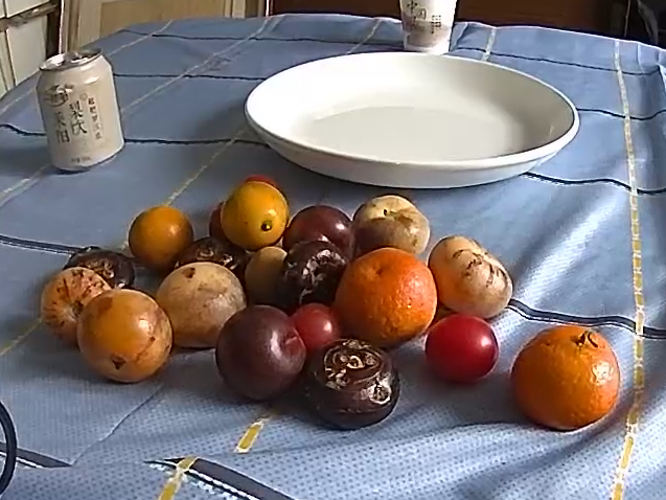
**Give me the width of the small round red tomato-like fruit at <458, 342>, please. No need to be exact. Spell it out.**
Three centimetres

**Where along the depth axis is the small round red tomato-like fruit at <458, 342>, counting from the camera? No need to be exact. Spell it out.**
Twenty-eight centimetres

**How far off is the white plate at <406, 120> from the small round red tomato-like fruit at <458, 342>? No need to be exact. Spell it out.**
Thirty centimetres

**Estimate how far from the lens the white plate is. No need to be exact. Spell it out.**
Fifty-two centimetres

